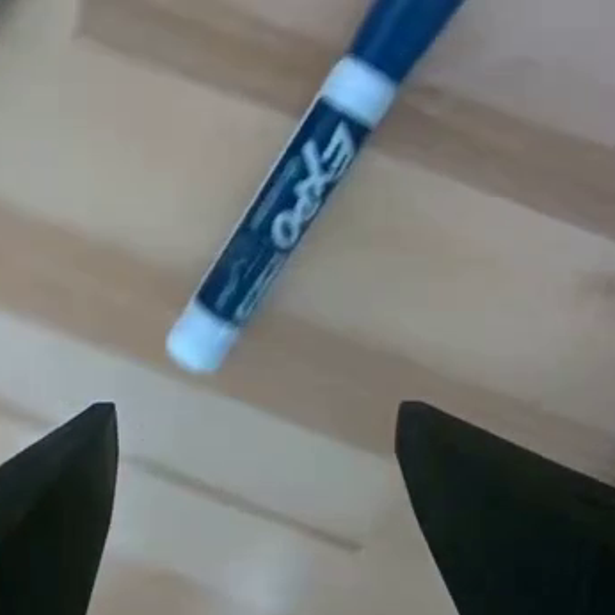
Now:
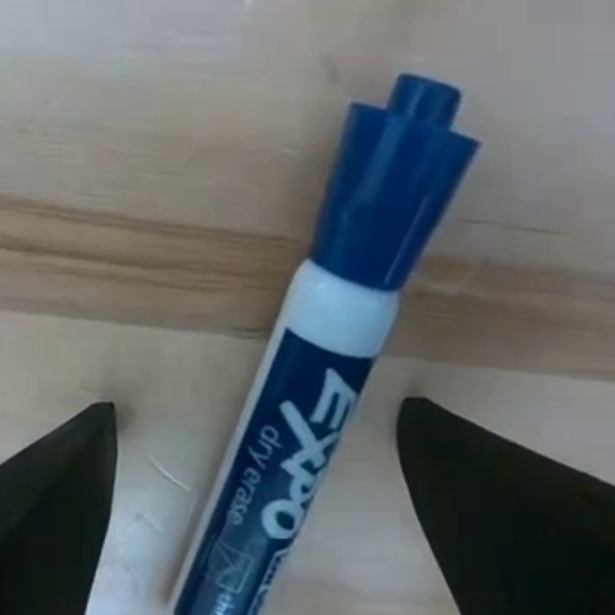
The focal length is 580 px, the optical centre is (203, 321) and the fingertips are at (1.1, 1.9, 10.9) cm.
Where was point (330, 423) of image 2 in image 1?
[332, 163]
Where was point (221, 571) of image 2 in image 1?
[236, 261]
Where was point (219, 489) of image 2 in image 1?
[250, 206]
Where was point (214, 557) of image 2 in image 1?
[234, 251]
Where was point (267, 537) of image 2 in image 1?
[272, 240]
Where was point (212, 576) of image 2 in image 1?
[229, 265]
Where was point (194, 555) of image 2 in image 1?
[223, 251]
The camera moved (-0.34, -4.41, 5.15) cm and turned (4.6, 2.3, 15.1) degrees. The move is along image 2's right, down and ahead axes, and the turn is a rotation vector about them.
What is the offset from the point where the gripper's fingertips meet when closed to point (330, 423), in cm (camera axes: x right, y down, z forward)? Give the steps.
Match in image 1: (332, 163)
Lens distortion: small
Without the rotation = (332, 163) rotated by (-4.6, -2.3, -15.1) degrees = (267, 188)
Disparity in y = 188 - 423 = -235 px
Pixels from centre = 188 - 321 = -133 px
Depth = (focal length * move down - pixels from centre * move ahead) / disparity = (580 * (-4.41) - (-133) * 5.15) / (-235) = (-2557.8 - (-684.95)) / (-235) = -1872.85 / (-235) = 8.0 cm
Right of the camera = (x - centre x) * depth / focal length = (330 - 203) * 8.0 / 580 = 1.8 cm
Down from the camera = (y - centre y) * depth / focal length = (423 - 321) * 8.0 / 580 = 1.4 cm
From the fingertips = (right, down, depth) - fingertips = (1.8, 1.4, 8.0) - (1.1, 1.9, 10.9) = (0.7, -0.5, -2.9) cm
Would the fingertips close on that exact spot? maybe
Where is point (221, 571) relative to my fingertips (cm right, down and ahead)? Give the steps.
Match in image 1: (236, 261)
Lens distortion: small
Without the rotation = (236, 261) rotated by (-4.6, -2.3, -15.1) degrees = (202, 304)
Disparity in y = 304 - 571 = -267 px
Pixels from centre = 304 - 321 = -17 px
Depth = (focal length * move down - pixels from centre * move ahead) / disparity = (580 * (-4.41) - (-17) * 5.15) / (-267) = (-2557.8 - (-87.55)) / (-267) = -2470.25 / (-267) = 9.3 cm
Right of the camera = (x - centre x) * depth / focal length = (221 - 203) * 9.3 / 580 = 0.3 cm
Down from the camera = (y - centre y) * depth / focal length = (571 - 321) * 9.3 / 580 = 4.0 cm
From the fingertips = (right, down, depth) - fingertips = (0.3, 4.0, 9.3) - (1.1, 1.9, 10.9) = (-0.8, 2.1, -1.6) cm
Would the fingertips close on that exact spot? maybe
